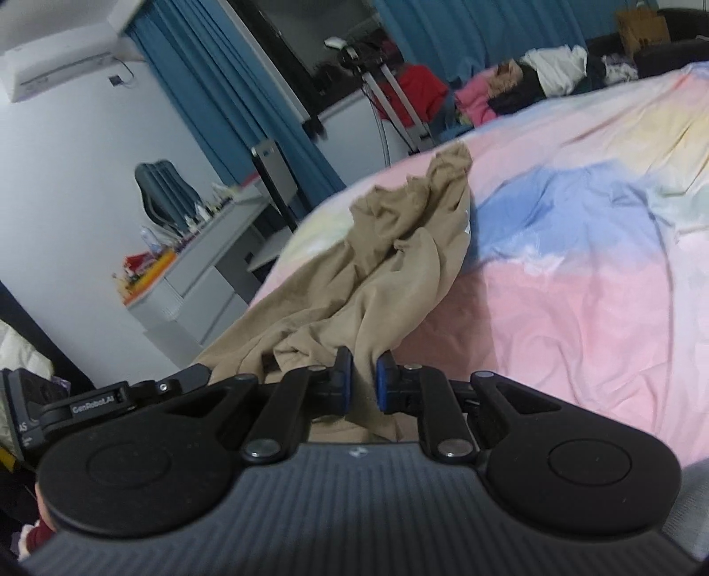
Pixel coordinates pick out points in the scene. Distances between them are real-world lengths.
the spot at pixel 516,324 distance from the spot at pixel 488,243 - 0.15 m
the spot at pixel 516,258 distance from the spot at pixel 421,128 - 1.24 m
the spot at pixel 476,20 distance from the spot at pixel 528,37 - 0.29 m
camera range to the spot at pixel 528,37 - 1.22 m
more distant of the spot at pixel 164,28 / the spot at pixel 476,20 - the spot at pixel 164,28
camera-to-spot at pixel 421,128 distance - 1.43 m
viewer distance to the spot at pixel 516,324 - 0.32 m
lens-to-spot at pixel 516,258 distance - 0.39 m
